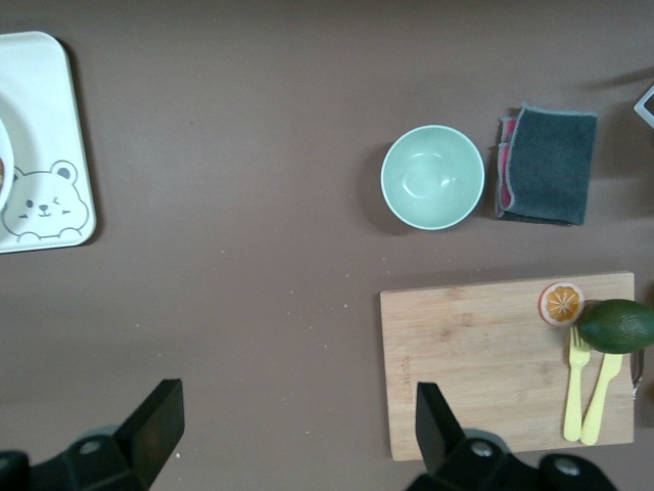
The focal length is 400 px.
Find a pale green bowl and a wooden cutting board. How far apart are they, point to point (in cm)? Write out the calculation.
Pale green bowl: pixel (432, 169), depth ≈ 49.5 cm
Wooden cutting board: pixel (477, 340), depth ≈ 52.1 cm
Difference across the image ≈ 23.0 cm
Depth difference = 52.1 - 49.5 = 2.6 cm
Distance = sqrt(difference across the image^2 + depth difference^2) = sqrt(23.0^2 + 2.6^2) = 23.1 cm
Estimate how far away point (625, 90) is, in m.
0.497
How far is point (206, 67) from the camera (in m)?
0.500
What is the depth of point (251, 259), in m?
0.527
